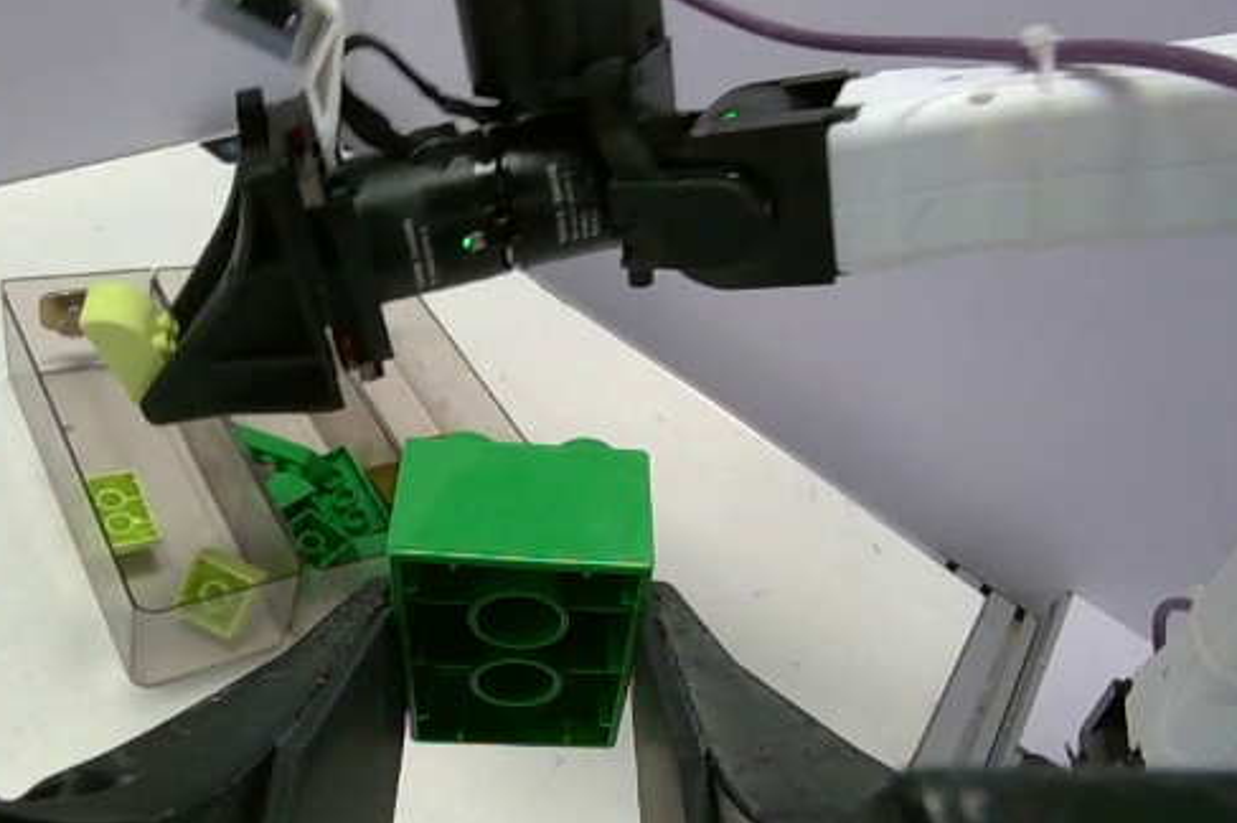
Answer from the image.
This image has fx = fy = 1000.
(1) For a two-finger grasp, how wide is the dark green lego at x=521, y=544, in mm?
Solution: Around 31 millimetres.
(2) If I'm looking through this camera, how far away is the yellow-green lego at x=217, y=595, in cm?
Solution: Around 44.1 centimetres.
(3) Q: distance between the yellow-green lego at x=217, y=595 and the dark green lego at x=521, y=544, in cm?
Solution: Around 35.8 centimetres.
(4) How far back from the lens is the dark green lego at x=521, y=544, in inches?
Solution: Around 4.6 inches.
